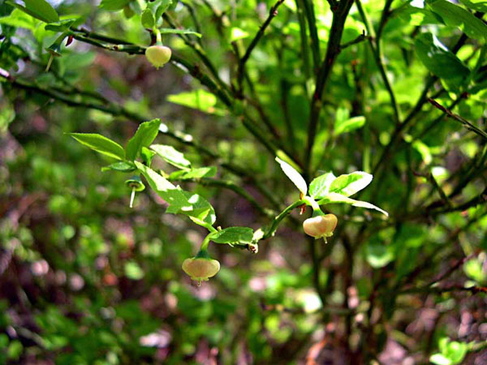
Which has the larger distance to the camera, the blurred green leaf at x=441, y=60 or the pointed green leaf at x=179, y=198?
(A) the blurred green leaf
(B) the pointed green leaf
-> (A)
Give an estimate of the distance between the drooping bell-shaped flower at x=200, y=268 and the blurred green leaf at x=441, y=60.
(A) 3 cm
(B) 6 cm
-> (B)
